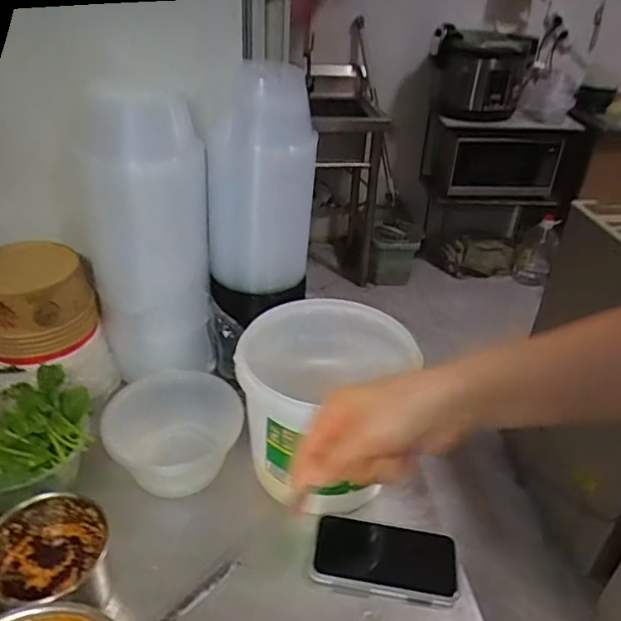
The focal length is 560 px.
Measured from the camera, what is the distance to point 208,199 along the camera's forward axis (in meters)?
0.798

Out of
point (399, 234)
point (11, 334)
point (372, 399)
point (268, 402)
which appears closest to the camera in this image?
point (372, 399)

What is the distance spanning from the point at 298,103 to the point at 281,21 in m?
0.162

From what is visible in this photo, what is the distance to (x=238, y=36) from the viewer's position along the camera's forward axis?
81.3cm

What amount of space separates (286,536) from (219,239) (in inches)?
16.38

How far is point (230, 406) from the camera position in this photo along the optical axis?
2.654 ft

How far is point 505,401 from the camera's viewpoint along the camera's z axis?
38.0 cm

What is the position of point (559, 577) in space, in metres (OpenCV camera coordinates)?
(0.696, 0.747, 1.579)

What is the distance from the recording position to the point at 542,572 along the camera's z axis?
1.589 meters

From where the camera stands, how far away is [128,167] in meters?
0.729

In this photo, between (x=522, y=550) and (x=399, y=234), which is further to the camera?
(x=399, y=234)

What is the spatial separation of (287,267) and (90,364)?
33.7cm

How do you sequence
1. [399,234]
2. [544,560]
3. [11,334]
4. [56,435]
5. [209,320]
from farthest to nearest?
[399,234]
[544,560]
[209,320]
[11,334]
[56,435]

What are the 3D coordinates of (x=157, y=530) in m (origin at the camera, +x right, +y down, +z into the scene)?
(-0.186, 0.267, 0.685)

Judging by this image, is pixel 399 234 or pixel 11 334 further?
pixel 399 234

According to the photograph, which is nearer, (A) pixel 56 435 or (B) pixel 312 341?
(A) pixel 56 435

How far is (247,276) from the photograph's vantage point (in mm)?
843

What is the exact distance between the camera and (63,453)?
68.0 centimetres

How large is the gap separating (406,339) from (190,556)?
1.235 feet

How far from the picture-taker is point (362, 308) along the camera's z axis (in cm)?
74.8

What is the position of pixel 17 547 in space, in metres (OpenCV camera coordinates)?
(-0.307, 0.249, 0.592)

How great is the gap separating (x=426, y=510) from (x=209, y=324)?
41.6 centimetres

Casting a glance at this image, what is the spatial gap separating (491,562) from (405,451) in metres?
1.448
